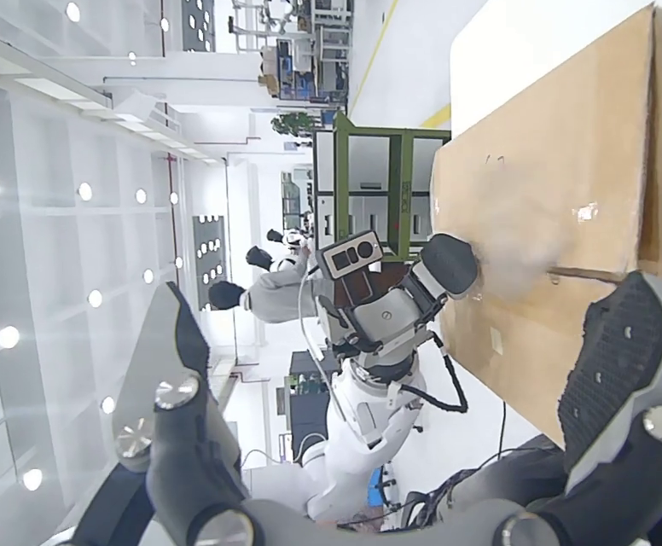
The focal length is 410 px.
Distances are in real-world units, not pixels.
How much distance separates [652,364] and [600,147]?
0.534 feet

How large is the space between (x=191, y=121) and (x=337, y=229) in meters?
6.39

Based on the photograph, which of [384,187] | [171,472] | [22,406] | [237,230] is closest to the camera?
[171,472]

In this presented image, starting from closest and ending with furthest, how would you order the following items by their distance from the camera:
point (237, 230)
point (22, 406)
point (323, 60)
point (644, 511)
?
point (644, 511)
point (22, 406)
point (323, 60)
point (237, 230)

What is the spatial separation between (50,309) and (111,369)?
133.1cm

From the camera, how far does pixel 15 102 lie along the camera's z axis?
481.4cm

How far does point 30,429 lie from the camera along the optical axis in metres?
5.06

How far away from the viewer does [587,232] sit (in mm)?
199

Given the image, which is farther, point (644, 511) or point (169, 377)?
point (169, 377)

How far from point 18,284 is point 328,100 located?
15.005 feet

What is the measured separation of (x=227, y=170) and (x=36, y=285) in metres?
3.32

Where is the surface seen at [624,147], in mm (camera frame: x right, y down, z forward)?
(135, -59, 167)

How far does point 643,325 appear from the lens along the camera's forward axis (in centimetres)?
6.9

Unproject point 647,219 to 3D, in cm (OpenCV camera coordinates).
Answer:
(14.2, -2.4, 16.2)

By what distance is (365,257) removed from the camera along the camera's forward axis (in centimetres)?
42.1

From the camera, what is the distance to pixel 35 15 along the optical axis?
4489mm

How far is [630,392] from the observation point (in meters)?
0.07

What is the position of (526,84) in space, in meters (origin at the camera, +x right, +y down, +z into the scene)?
(0.270, -0.267, 0.531)

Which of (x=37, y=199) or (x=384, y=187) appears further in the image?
(x=37, y=199)

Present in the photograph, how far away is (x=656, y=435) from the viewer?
0.190ft

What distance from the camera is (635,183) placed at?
0.16m

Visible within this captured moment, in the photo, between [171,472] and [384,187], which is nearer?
[171,472]

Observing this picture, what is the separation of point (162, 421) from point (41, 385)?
6.21 metres
